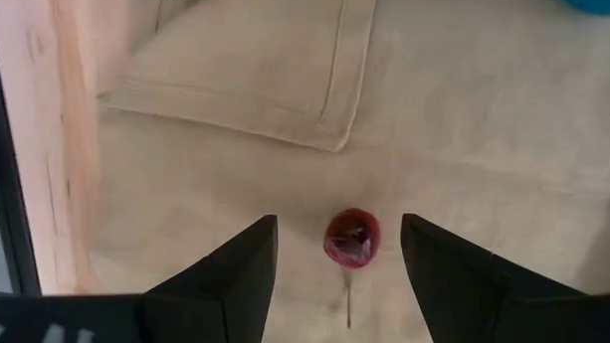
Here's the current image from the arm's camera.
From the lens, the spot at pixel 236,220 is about 6 inches away.
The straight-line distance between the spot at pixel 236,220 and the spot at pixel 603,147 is 6 inches.
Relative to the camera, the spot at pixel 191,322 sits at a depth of 2 inches.
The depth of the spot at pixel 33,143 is 7 inches.
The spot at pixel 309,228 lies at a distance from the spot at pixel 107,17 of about 5 inches.
